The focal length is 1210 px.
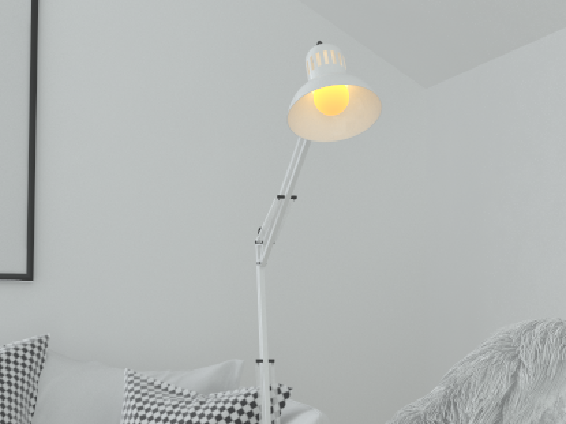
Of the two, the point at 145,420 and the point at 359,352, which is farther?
the point at 359,352

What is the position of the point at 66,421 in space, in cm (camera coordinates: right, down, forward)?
(-51, 49, 280)

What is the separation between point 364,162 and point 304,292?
42 cm

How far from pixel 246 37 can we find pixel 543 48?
925mm

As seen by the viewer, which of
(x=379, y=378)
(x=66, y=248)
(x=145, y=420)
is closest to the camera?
(x=145, y=420)

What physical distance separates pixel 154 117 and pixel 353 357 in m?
0.90

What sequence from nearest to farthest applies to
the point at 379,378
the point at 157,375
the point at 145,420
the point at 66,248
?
the point at 145,420 → the point at 157,375 → the point at 66,248 → the point at 379,378

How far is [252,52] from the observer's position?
3502 mm

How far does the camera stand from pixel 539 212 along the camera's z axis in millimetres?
2932

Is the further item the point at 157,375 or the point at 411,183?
the point at 411,183

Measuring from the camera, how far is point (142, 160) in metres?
3.39

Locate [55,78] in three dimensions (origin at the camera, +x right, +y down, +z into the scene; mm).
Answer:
(-635, -372, 3344)

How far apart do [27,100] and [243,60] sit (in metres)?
0.63

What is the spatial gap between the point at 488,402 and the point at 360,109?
469 mm

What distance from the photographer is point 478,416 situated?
5.77 feet

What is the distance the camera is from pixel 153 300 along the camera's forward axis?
3.37 meters

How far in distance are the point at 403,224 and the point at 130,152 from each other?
833 mm

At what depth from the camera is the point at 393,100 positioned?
3.61m

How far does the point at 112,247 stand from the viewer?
3.35 metres

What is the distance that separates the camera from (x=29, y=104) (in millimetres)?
3310

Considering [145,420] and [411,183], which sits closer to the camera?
[145,420]

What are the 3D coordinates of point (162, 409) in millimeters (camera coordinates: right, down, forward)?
(-259, 427, 2591)

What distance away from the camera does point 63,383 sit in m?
2.86
